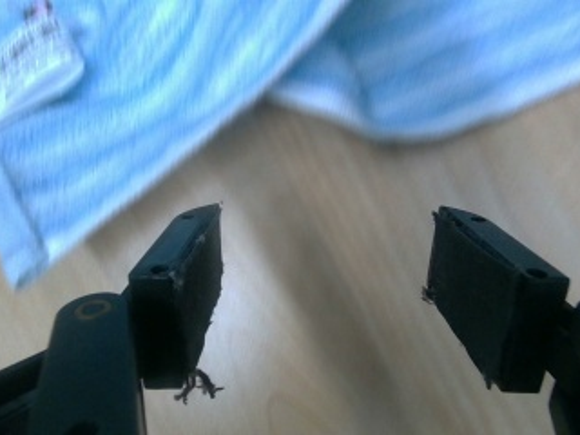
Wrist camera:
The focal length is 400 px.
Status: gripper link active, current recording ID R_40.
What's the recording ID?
It's R_40.
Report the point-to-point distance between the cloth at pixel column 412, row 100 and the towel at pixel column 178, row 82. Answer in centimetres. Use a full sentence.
The 3D distance between the cloth at pixel column 412, row 100 and the towel at pixel column 178, row 82 comes to 9 cm.
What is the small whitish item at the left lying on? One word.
Towel
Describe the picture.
A robot gripper's two black jaws are open over a light wooden surface, with a light blue towel lying ahead of them and a small whitish item on it at the left.
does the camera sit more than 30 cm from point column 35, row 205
no
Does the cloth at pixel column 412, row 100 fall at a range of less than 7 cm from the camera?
no
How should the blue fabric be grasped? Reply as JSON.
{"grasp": "pinch an edge or fold", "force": "gentle", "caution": "avoid dragging the small item on top"}
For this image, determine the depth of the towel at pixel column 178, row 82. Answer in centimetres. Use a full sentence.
From the lens, the towel at pixel column 178, row 82 is about 14 cm away.
